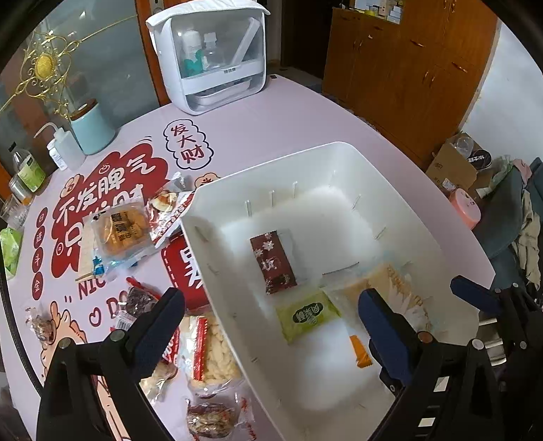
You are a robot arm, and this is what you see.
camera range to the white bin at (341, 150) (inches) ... 11.6
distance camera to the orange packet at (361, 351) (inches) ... 8.4
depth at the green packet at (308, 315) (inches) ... 9.1
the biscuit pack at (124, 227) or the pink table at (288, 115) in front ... biscuit pack
